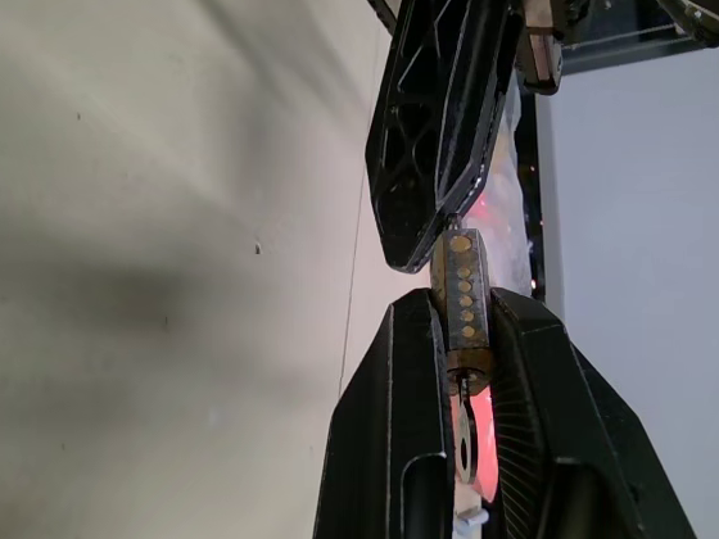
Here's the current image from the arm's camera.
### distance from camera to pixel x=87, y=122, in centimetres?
12.7 cm

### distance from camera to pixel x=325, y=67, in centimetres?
25.4 cm

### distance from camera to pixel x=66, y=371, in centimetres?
11.7 cm

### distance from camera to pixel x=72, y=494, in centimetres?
11.5 cm

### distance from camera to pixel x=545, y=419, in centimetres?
6.1 cm

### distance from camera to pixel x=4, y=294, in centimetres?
10.6 cm

